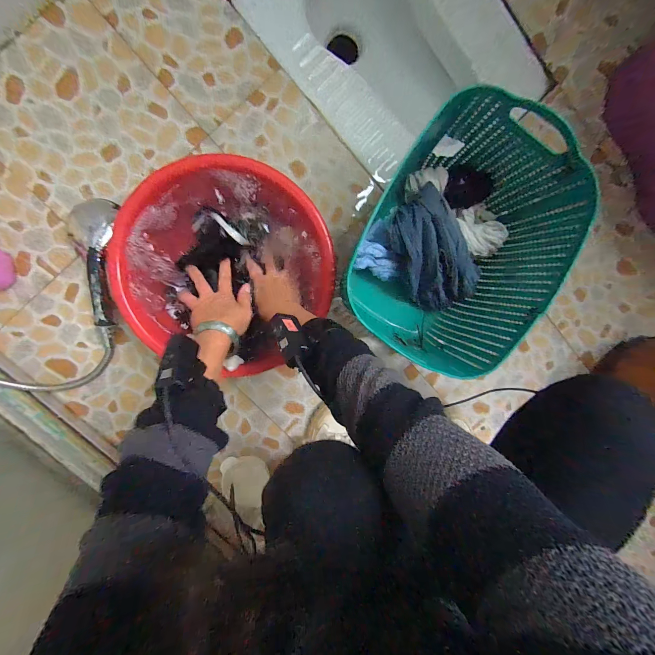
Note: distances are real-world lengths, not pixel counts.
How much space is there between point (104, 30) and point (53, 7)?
0.09m

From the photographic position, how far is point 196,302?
48.5 cm

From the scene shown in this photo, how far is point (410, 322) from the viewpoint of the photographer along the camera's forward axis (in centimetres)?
59.4

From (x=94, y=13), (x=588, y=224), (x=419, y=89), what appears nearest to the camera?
(x=588, y=224)

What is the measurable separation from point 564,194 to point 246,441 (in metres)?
0.73

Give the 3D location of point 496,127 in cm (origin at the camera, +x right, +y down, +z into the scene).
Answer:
(25.6, -30.3, 44.0)

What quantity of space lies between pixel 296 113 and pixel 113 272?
0.44m

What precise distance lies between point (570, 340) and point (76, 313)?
3.530 feet

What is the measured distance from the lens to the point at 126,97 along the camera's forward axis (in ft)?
1.75

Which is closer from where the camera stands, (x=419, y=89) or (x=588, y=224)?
(x=588, y=224)

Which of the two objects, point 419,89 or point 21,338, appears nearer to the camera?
point 21,338

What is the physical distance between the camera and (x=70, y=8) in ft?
1.67

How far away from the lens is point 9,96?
1.693ft

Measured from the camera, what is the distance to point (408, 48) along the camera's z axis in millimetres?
676

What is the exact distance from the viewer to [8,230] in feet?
1.75

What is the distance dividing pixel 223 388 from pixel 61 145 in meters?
0.54

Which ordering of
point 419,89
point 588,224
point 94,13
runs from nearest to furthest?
point 588,224 → point 94,13 → point 419,89

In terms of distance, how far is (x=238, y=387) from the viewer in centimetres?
60.3

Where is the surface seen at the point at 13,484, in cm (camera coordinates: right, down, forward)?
(-48.3, 24.2, 44.6)

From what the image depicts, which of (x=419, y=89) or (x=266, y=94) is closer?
(x=266, y=94)

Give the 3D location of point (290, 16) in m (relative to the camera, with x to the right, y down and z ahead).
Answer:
(-0.069, -0.585, 0.545)

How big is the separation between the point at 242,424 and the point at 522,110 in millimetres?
711

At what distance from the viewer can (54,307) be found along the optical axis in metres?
0.55
